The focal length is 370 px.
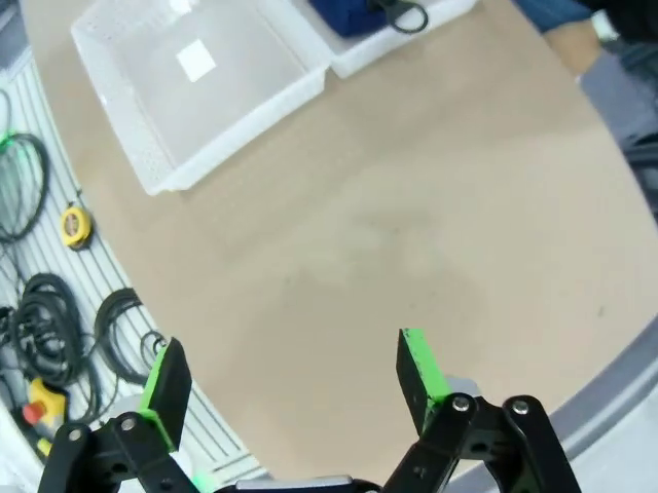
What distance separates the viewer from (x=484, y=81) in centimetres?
33.9

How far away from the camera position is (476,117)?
1.133 feet

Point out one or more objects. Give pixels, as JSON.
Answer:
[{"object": "dark navy pouch", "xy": [355, 13]}]

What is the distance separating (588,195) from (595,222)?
2.9cm

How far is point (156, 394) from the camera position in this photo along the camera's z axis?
0.107 metres

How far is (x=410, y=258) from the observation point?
14.82 inches

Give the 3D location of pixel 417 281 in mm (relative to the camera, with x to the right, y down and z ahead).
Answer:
(97, 25, 375)

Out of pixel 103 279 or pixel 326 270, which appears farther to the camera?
pixel 103 279

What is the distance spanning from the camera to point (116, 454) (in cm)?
8.5

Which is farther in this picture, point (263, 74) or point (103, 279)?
point (103, 279)

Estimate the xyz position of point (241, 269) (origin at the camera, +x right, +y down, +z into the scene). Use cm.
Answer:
(-9.0, 1.3, 40.6)

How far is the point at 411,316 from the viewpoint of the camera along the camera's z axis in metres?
0.374

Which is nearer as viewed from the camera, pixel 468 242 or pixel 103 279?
pixel 468 242

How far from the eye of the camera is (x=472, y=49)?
33.9 centimetres

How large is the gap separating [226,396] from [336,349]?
5.83 inches

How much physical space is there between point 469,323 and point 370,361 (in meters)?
0.110

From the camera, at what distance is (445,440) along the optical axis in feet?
0.279

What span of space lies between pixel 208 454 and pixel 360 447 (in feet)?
0.776
